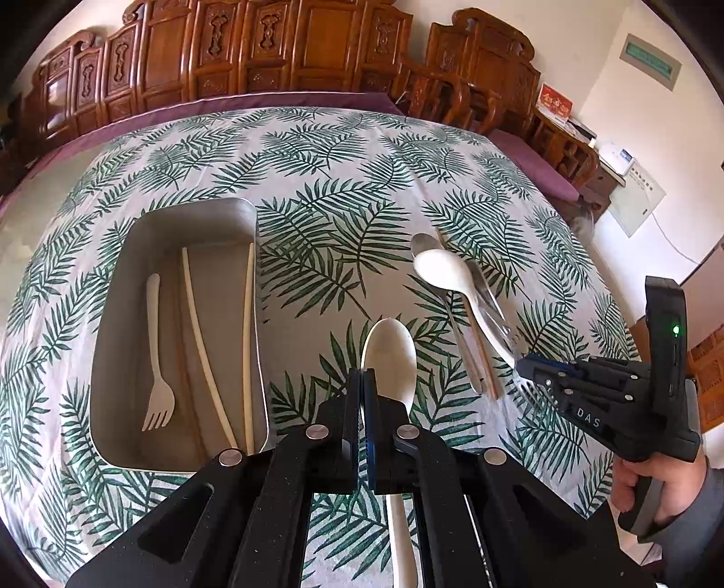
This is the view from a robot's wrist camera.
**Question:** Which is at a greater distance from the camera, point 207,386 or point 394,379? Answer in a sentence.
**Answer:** Point 207,386 is further away.

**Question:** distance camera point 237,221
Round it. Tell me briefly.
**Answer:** About 23 centimetres from the camera.

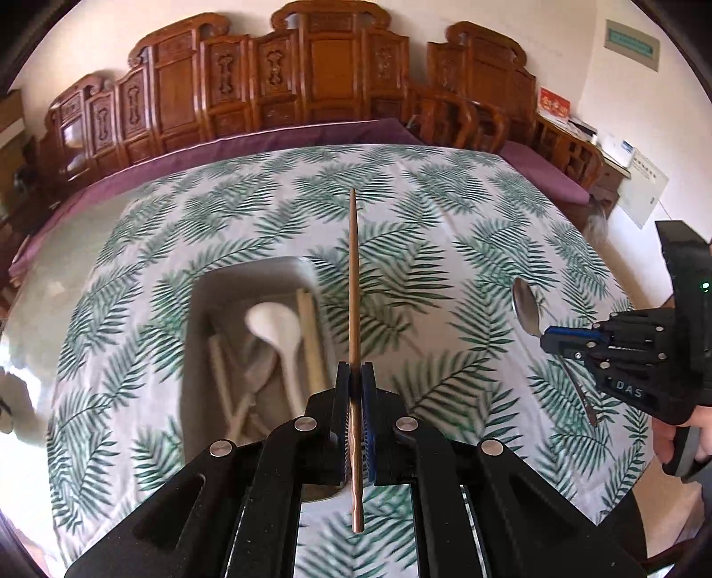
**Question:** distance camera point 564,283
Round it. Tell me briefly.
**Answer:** About 34 centimetres from the camera.

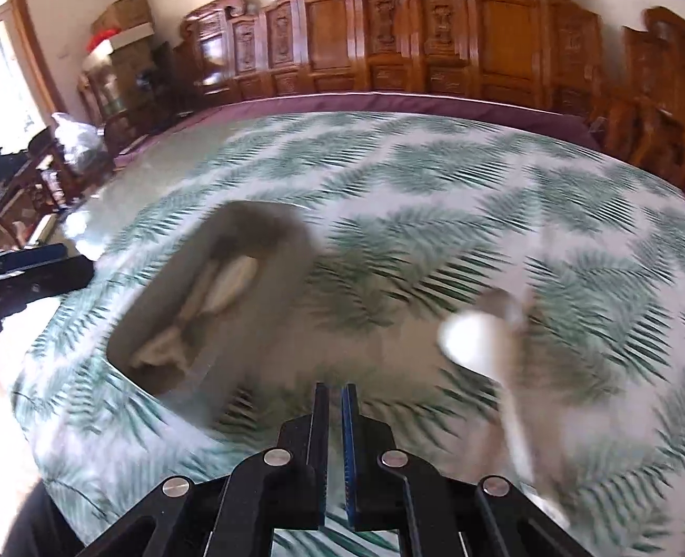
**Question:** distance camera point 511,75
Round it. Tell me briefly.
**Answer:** About 88 centimetres from the camera.

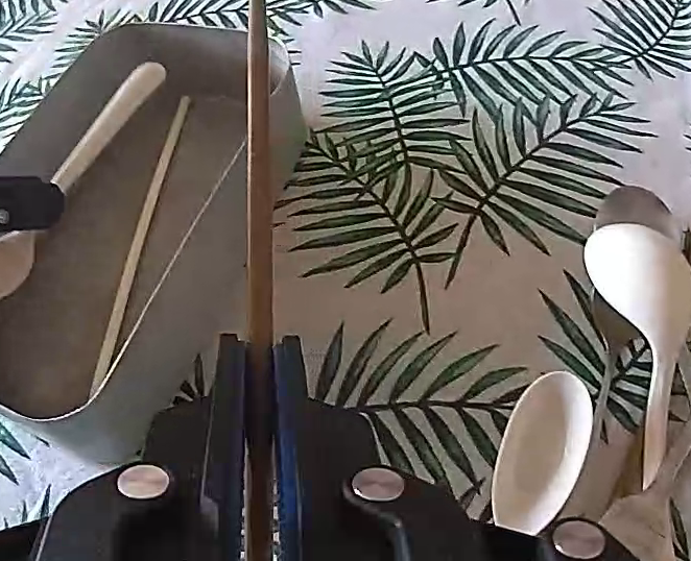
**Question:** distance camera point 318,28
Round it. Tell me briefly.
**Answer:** About 38 centimetres from the camera.

